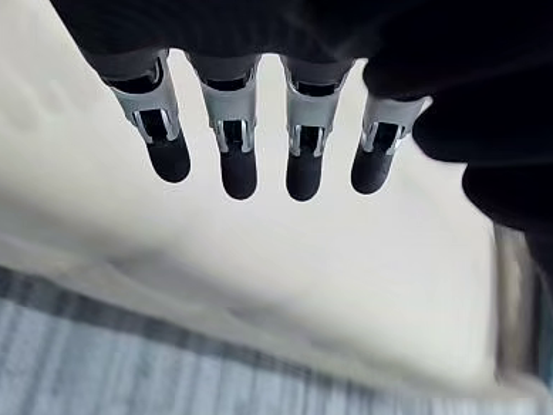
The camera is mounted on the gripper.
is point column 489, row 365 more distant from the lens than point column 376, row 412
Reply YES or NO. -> NO
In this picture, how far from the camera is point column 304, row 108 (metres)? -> 0.138 metres
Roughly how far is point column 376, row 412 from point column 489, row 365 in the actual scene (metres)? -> 0.405 metres
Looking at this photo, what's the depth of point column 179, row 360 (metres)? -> 0.778 metres
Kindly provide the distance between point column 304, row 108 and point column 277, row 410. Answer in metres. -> 0.928 metres
